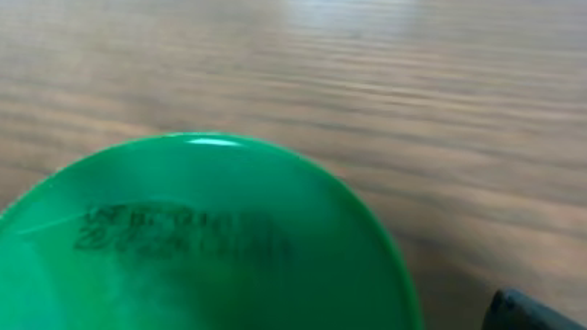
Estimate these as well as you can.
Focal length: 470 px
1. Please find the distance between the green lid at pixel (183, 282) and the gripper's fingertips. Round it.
About 3 cm.
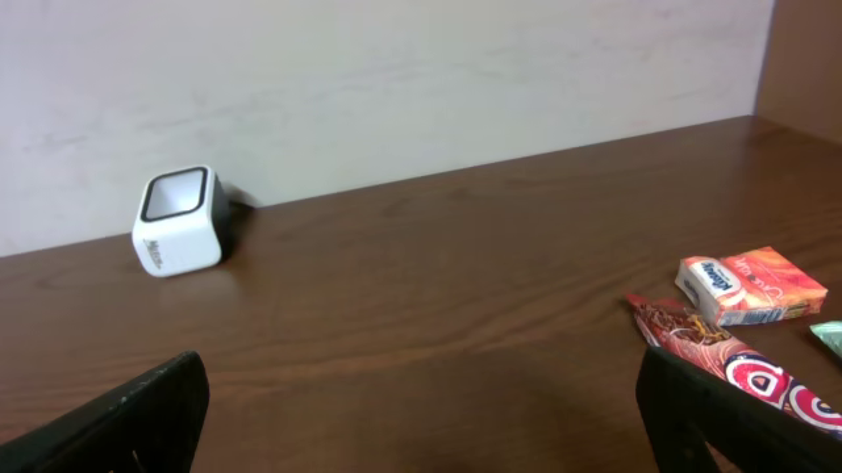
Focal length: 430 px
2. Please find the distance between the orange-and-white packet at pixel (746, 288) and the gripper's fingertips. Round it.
About 31 cm.
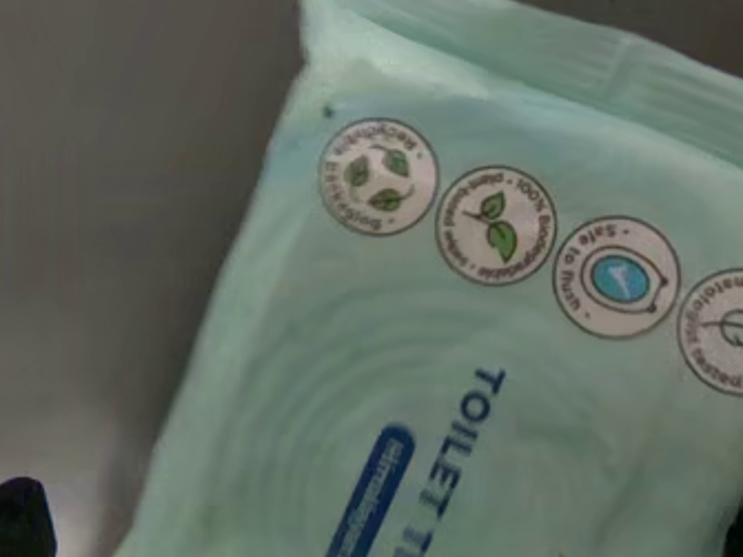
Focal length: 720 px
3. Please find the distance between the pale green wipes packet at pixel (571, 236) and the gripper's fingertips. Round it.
About 4 cm.
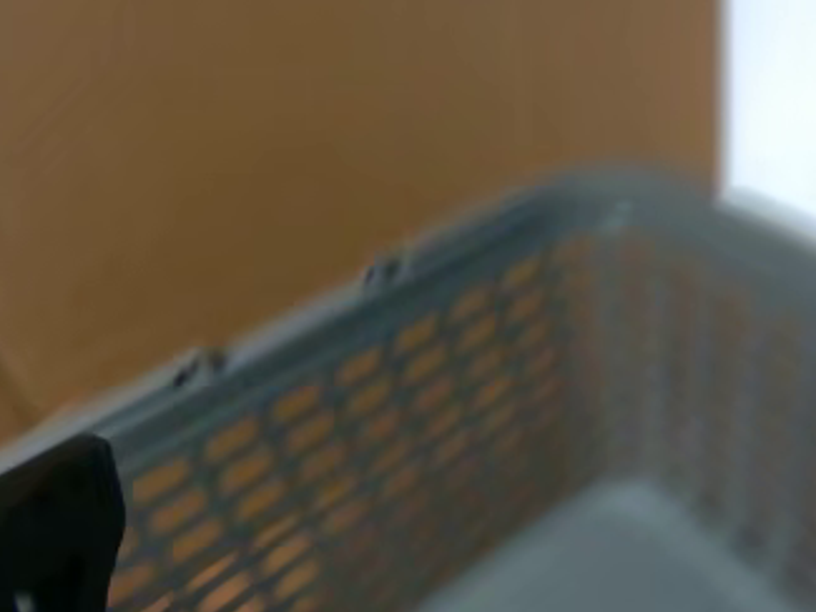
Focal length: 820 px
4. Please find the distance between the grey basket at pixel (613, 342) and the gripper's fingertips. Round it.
About 41 cm.
